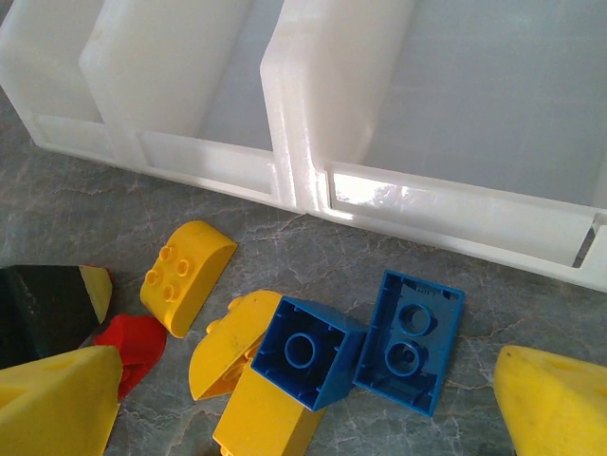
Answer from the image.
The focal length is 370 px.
the yellow brick near (222, 353) offset from gripper (L/R): Left by 0.039 metres
end effector to the blue lego near (403, 360) axial: 0.042 metres
gripper lateral delta to the yellow lego near (194, 256): Left by 0.062 metres
side shift to align with the blue lego near (403, 360): Right by 0.038 metres
